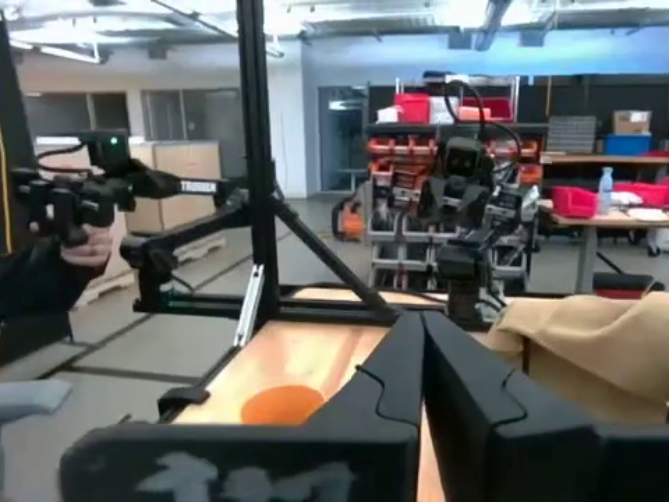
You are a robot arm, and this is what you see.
The distance from the camera to the point at column 574, row 204 is 204 cm.
The point at column 566, row 124 and the point at column 508, row 142 differ in depth, and the closer of them is the point at column 508, row 142.
The z-distance from the camera to the point at column 576, row 35 is 425 cm.
In this image, the depth of the point at column 545, row 130 is roughly 199 cm.
The range from the camera to the point at column 526, row 226 is 208 cm.
In camera coordinates, the point at column 623, row 45 has a depth of 410 cm.
